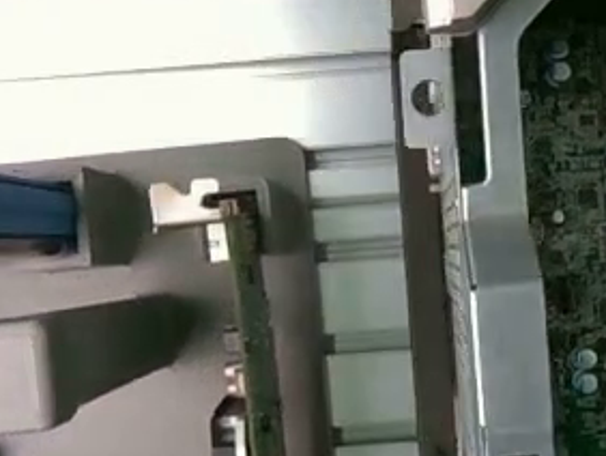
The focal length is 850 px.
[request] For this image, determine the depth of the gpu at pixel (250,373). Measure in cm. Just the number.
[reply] 28.7
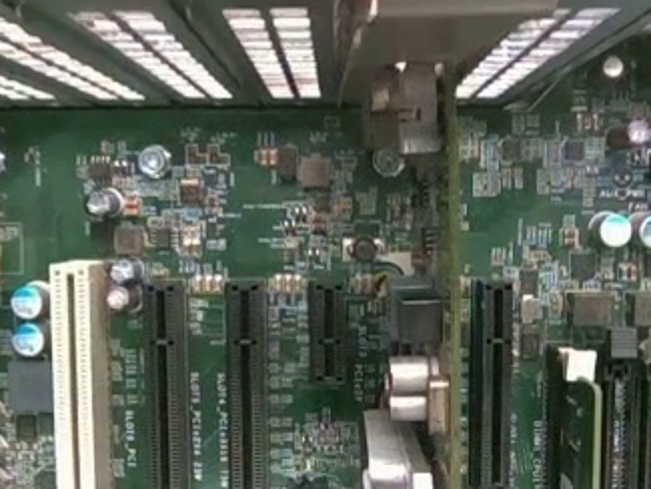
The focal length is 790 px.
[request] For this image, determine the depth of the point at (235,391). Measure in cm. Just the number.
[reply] 20.1
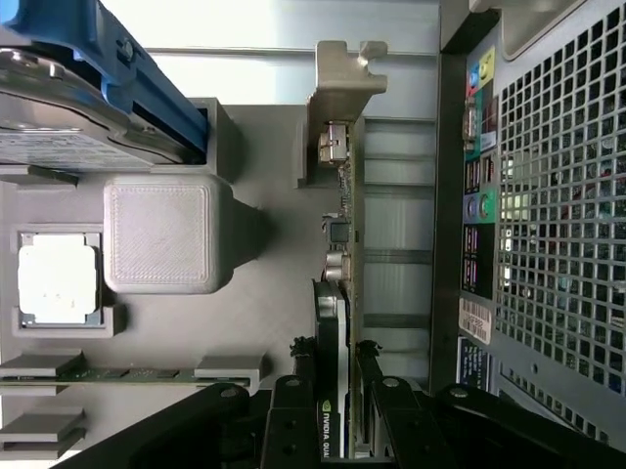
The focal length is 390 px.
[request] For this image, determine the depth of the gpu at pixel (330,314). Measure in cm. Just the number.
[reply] 14.5
